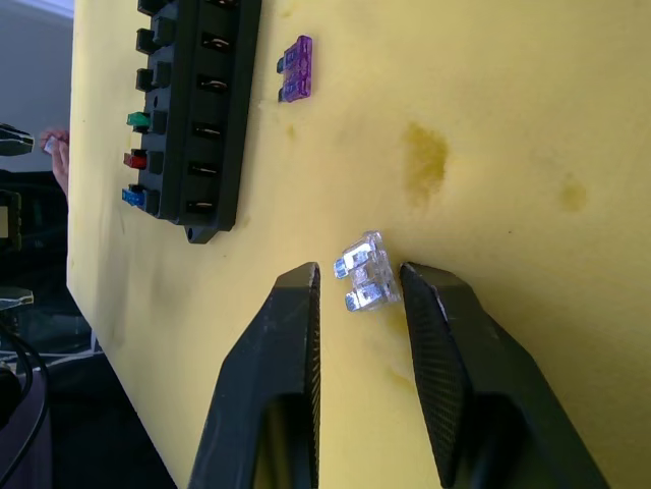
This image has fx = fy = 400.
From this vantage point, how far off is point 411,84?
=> Roughly 0.097 metres.
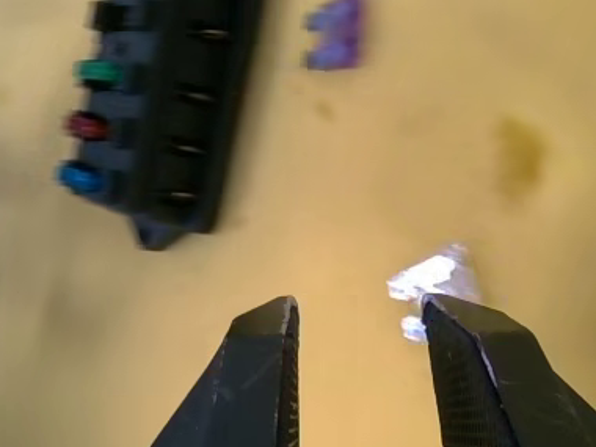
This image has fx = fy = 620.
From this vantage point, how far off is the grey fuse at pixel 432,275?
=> Roughly 0.133 metres.
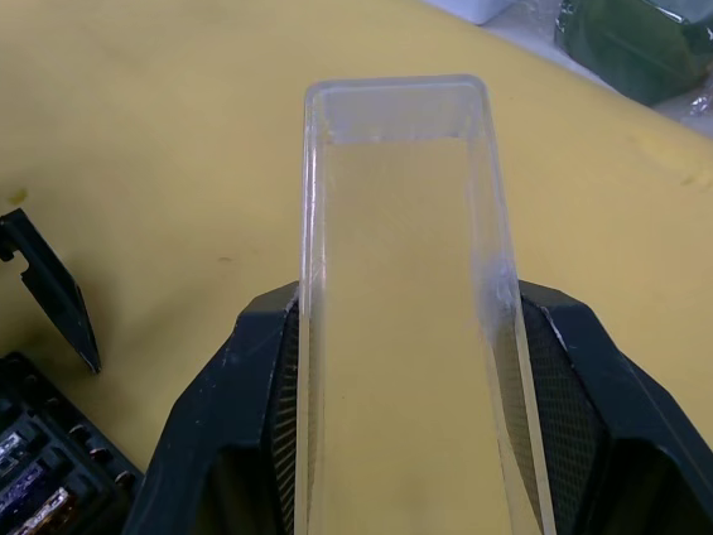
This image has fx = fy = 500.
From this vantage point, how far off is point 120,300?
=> Roughly 0.235 metres.
